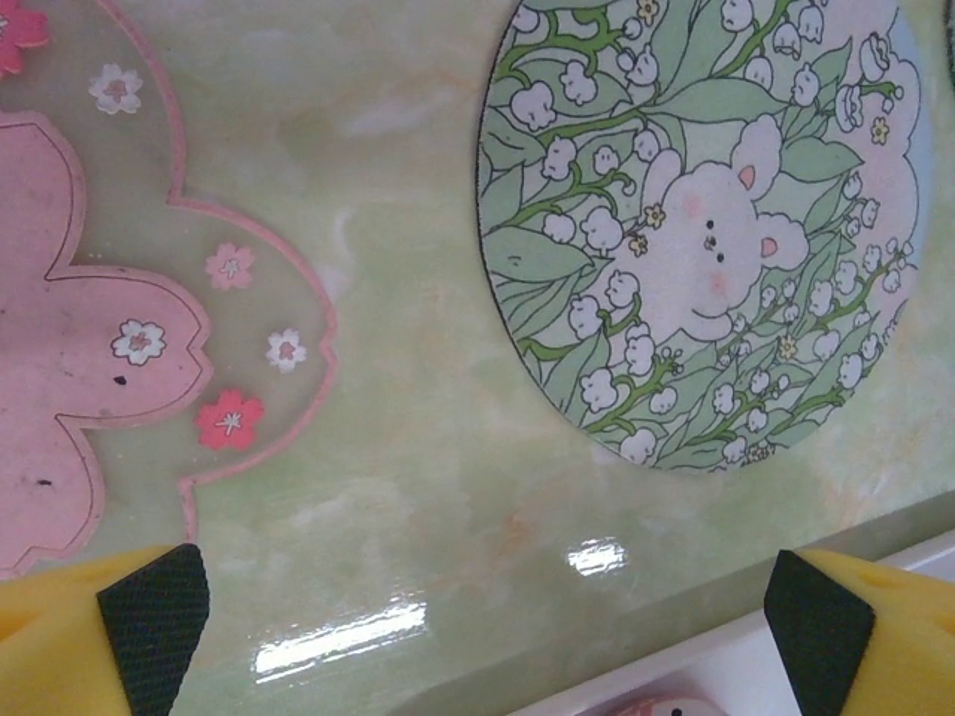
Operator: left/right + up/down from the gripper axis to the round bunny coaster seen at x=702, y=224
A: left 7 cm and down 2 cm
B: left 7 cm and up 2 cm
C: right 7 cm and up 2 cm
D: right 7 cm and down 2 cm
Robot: C
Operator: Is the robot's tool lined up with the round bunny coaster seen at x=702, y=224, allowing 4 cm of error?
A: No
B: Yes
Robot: A
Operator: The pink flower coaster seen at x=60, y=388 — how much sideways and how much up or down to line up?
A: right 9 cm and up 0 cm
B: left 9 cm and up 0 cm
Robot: B
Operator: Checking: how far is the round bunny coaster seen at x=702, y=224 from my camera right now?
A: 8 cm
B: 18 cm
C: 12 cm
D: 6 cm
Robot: B
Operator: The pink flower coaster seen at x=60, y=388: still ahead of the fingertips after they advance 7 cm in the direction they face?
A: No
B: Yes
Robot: A
